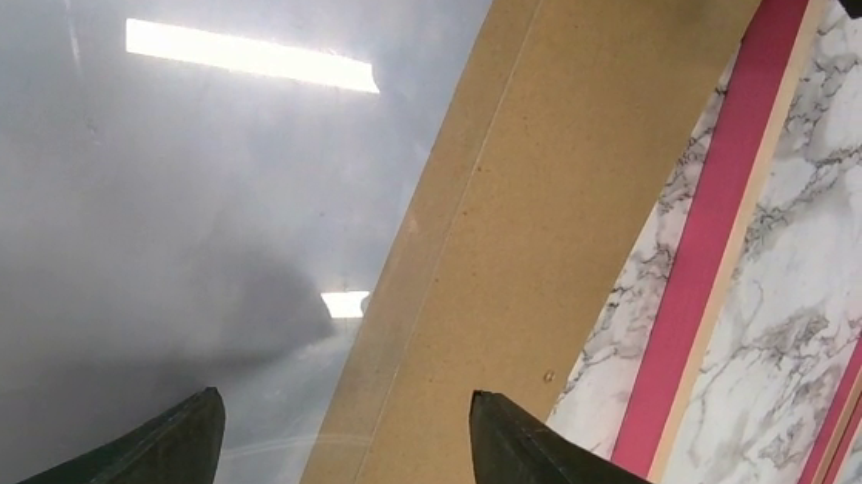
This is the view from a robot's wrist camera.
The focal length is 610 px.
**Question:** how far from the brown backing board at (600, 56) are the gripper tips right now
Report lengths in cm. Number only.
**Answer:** 14.0

